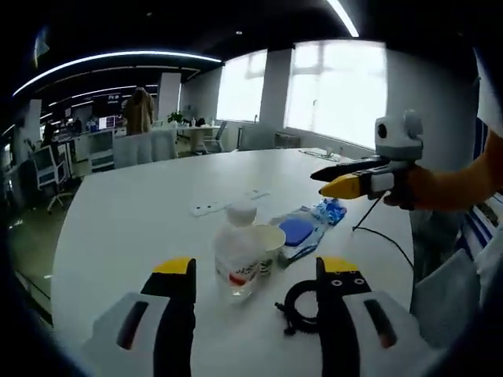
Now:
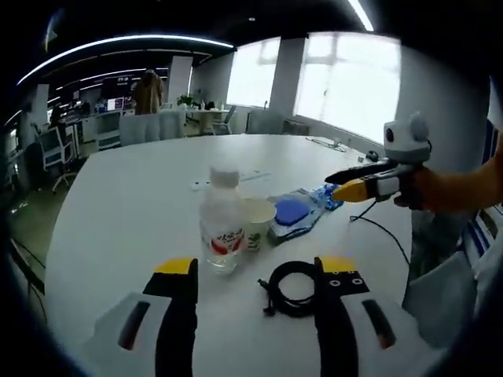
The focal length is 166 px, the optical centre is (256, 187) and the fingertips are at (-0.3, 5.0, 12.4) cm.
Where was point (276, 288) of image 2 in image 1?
[292, 308]
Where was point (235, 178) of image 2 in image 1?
[251, 216]
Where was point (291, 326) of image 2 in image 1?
[311, 343]
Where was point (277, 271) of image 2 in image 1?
[291, 292]
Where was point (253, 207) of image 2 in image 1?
[263, 234]
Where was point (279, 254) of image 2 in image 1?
[290, 274]
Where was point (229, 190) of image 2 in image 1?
[245, 226]
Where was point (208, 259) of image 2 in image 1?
[224, 291]
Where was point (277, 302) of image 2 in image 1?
[296, 322]
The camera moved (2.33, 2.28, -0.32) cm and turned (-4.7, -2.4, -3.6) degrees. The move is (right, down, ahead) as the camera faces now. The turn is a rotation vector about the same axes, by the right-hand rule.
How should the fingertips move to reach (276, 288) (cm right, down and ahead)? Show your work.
In image 1: (292, 308)
Lens distortion: too large to triangulate
Estimated depth ≈ 21.3 cm
Right of the camera ≈ 3.0 cm
Down from the camera ≈ 15.1 cm
From the fingertips = (right, down, depth) − fingertips = (3.0, 15.1, 21.3) − (-0.3, 5.0, 12.4) = (3.3, 10.1, 8.9) cm
Between the fingers? no
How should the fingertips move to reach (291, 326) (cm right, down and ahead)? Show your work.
In image 1: (311, 343)
Lens distortion: too large to triangulate
Estimated depth ≈ 16.8 cm
Right of the camera ≈ 5.1 cm
Down from the camera ≈ 19.7 cm
From the fingertips = (right, down, depth) − fingertips = (5.1, 19.7, 16.8) − (-0.3, 5.0, 12.4) = (5.4, 14.7, 4.4) cm
Between the fingers? no
